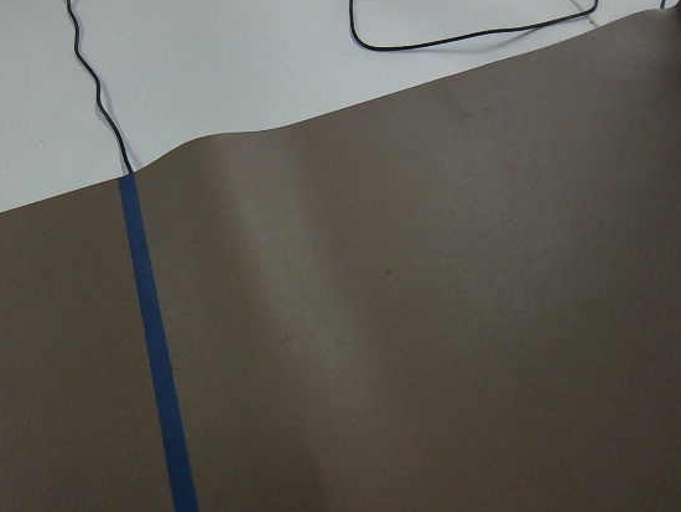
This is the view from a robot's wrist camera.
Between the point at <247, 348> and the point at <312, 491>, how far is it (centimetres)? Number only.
7.2

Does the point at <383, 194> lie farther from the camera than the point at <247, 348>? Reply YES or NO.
YES

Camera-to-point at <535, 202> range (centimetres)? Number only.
30.9

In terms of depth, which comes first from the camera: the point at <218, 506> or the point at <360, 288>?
point at <218, 506>

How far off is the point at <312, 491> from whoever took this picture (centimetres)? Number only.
24.2

